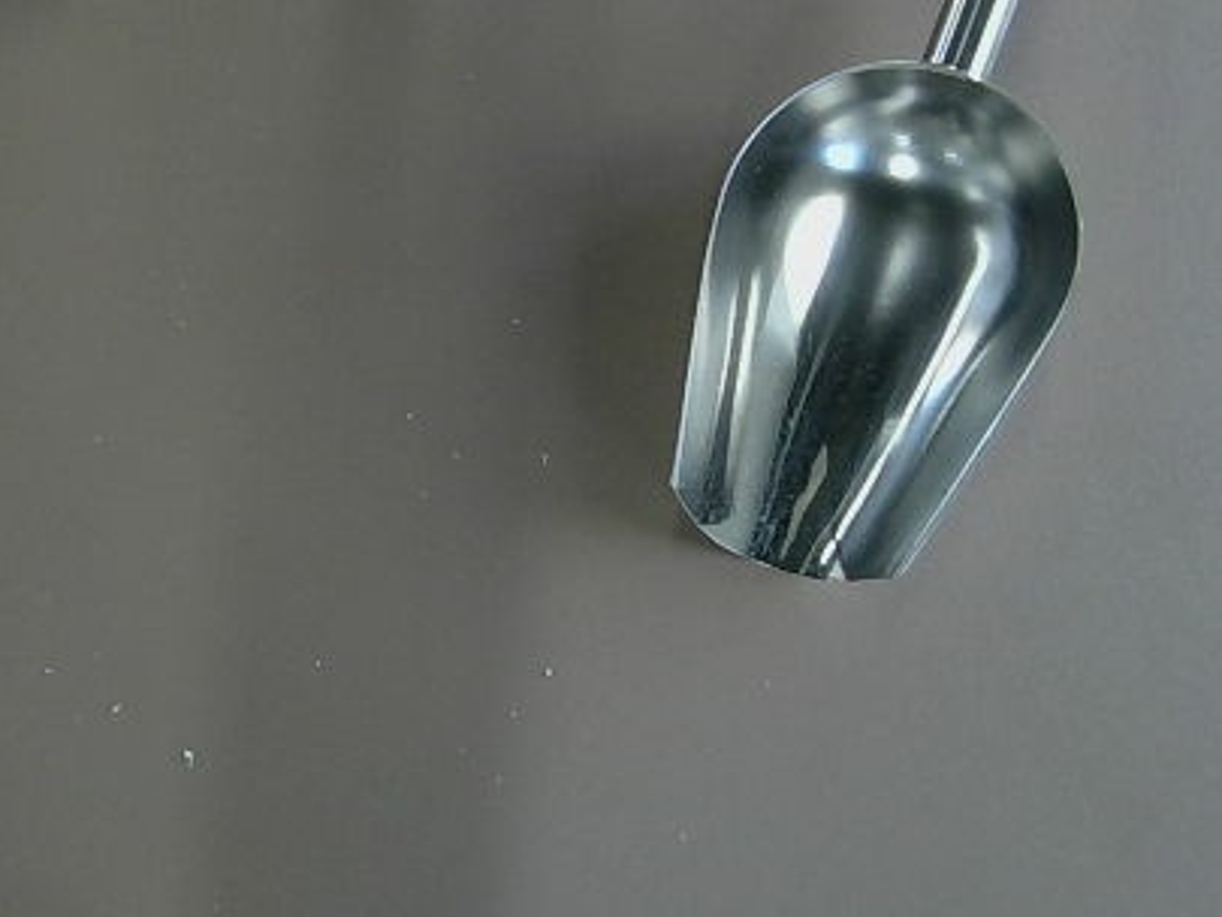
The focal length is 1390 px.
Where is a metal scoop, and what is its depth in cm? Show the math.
Pixel: (891, 254)
Opposite edges: (775, 112), (1065, 184)
Size in pixels = √((1065 − 775)² + (184 − 112)²) = 299 px
True size ≈ 8.0 cm
Depth = focal length × true size ÷ size in pixels = 1390 × 8.0 ÷ 299 = 37.2 cm
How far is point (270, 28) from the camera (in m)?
0.444
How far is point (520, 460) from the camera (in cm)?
42.7
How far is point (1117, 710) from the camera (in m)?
0.407
